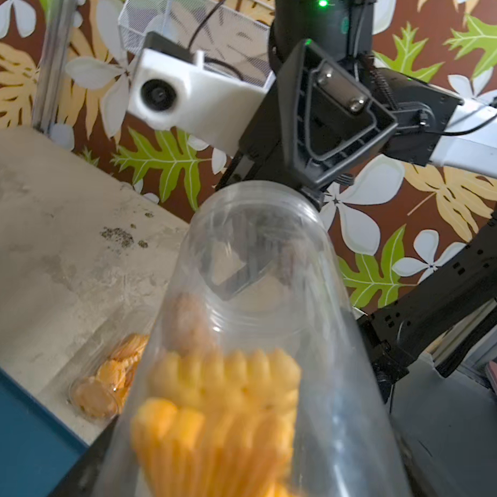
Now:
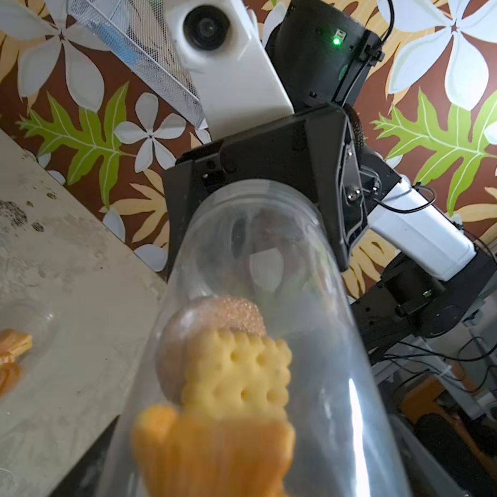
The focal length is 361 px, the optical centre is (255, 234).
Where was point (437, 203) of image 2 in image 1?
out of view
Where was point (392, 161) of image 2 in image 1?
[480, 78]
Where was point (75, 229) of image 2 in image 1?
[173, 239]
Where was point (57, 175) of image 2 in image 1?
[151, 196]
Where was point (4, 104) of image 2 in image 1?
[98, 148]
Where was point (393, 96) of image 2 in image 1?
[465, 4]
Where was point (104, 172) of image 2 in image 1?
[188, 181]
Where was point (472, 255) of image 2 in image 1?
out of view
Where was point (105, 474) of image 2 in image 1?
on the gripper
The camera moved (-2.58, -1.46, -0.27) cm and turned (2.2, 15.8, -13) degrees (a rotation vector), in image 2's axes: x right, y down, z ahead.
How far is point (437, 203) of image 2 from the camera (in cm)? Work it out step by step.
Same point in image 1: out of view, so can't triangulate
Estimated depth ≈ 71.5 cm
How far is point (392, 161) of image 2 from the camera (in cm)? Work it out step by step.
Same point in image 1: (480, 78)
Lens distortion: small, but non-square pixels can throw off triangulation
Estimated depth ≈ 69.7 cm
